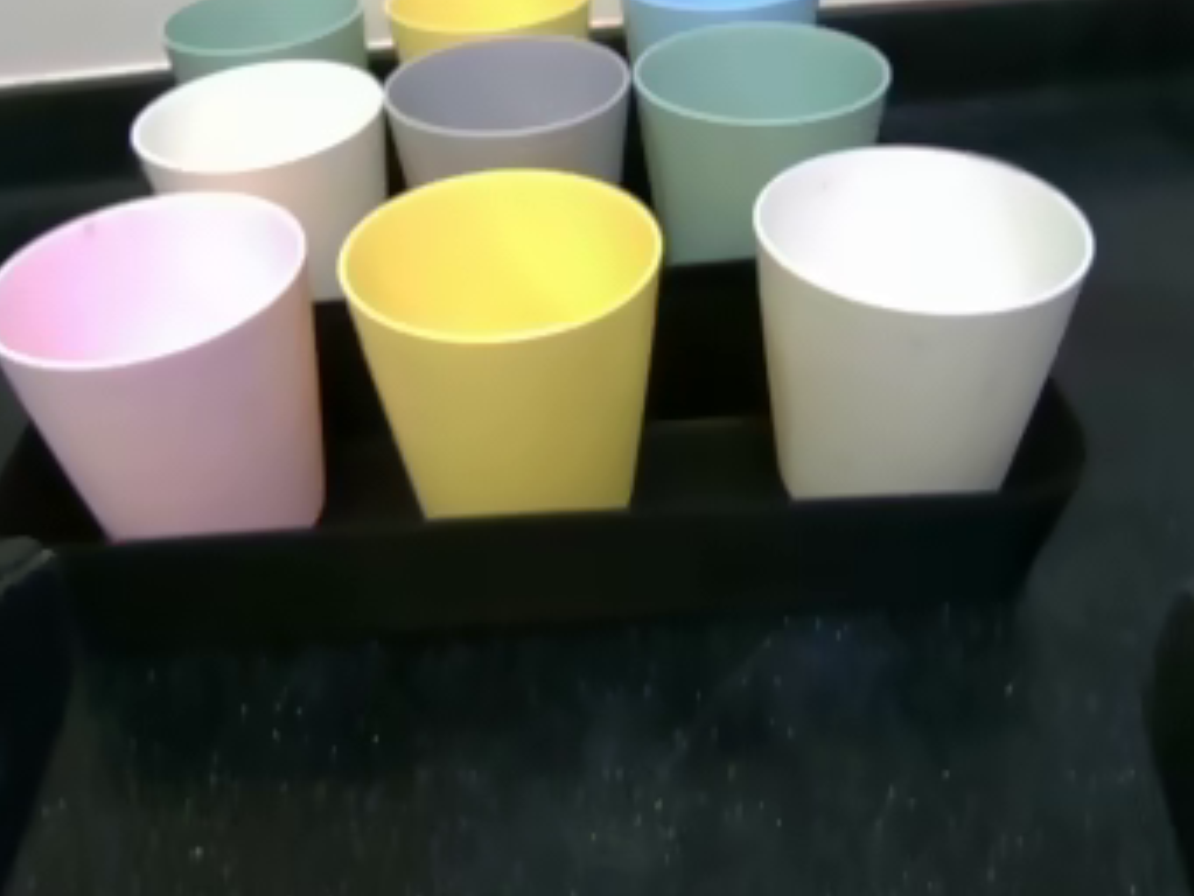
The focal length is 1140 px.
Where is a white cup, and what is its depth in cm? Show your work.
Location: (929, 250)
Endpoints: (920, 149), (936, 492)
Span in the image = sqrt((936 - 920)**2 + (492 - 149)**2) = 343 px
Physical span ~ 8.6 cm
Distance = focal length * physical span / span in the image = 1140 * 8.6 / 343 = 28.6 cm
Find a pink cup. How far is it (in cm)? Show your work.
Location: (141, 313)
Endpoints: (135, 200), (160, 532)
Span in the image = sqrt((160 - 135)**2 + (532 - 200)**2) = 333 px
Physical span ~ 8.4 cm
Distance = focal length * physical span / span in the image = 1140 * 8.4 / 333 = 28.8 cm
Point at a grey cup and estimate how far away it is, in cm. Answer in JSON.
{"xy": [498, 103], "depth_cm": 36.9}
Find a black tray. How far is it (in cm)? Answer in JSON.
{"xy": [709, 547], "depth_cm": 26.9}
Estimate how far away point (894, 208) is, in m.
0.290
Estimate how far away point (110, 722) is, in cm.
26.9
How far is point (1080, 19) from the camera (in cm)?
47.5
